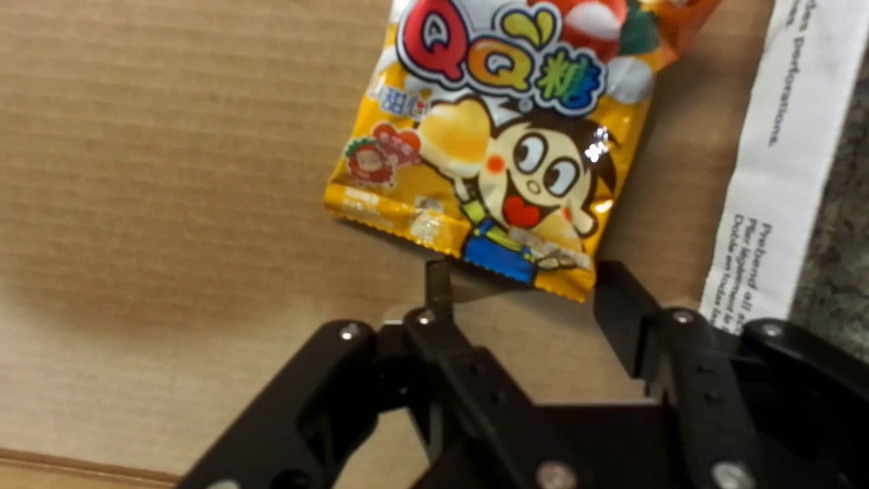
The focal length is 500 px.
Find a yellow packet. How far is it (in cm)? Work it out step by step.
Location: (490, 150)
Edge pixels: (381, 54), (636, 147)
Size in the image = sqrt((636 - 381)**2 + (147 - 54)**2) = 271 px
True size ~ 8.0 cm
Depth = focal length * true size / size in the image = 500 * 8.0 / 271 = 14.8 cm
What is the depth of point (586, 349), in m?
0.180
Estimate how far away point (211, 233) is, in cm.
18.0
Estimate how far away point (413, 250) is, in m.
0.176
